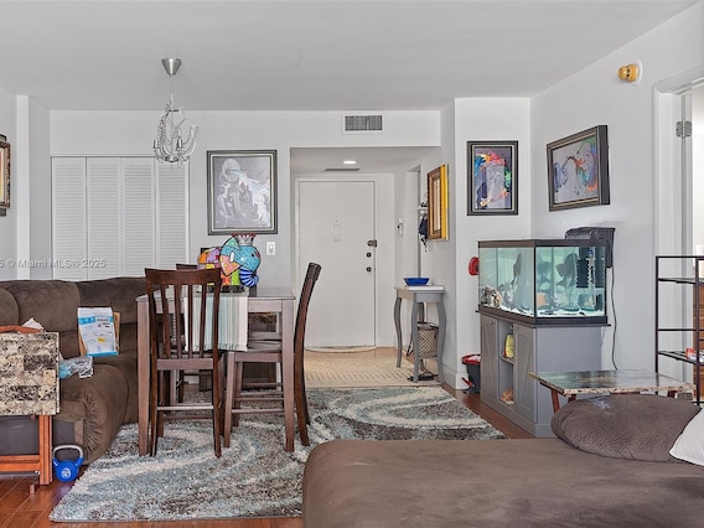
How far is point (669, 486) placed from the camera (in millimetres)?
2111

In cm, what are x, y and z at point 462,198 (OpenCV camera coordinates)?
(90, -53, 635)

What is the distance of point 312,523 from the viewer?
213 cm

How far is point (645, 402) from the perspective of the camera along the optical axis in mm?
2709

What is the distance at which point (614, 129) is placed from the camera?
15.8 ft

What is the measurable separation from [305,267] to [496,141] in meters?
3.52

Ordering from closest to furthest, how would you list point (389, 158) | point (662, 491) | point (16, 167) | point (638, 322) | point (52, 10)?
1. point (662, 491)
2. point (52, 10)
3. point (638, 322)
4. point (16, 167)
5. point (389, 158)

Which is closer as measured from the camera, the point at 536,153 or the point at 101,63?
the point at 101,63

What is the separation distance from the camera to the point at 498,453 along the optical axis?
2.46 meters

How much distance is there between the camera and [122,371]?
4723mm

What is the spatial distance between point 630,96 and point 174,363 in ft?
9.93

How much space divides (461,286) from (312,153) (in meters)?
1.94

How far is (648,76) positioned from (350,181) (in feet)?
16.4

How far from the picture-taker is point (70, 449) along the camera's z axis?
3.88 m

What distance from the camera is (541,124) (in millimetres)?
6099

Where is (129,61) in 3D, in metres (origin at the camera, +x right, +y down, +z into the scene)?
(-1.40, -1.27, 4.89)

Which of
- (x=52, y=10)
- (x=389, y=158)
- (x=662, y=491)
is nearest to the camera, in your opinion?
(x=662, y=491)

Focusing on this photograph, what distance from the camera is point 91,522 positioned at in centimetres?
316

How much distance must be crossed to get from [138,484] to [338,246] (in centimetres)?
571

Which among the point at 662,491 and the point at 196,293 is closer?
the point at 662,491

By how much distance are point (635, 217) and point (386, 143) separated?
271cm

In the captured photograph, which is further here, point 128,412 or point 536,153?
point 536,153

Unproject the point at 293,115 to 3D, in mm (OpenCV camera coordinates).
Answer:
(-507, -1276, 6714)
